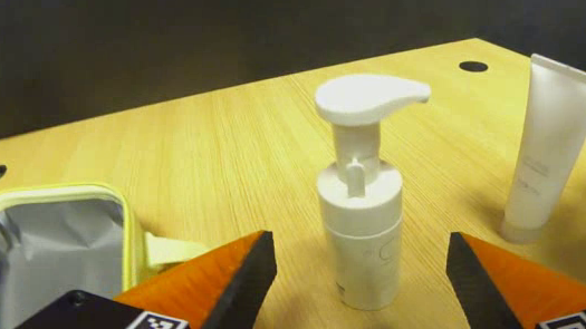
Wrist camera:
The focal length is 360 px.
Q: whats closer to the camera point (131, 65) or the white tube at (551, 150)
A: the white tube at (551, 150)
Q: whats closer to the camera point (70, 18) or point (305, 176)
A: point (305, 176)
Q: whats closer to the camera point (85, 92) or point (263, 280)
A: point (263, 280)
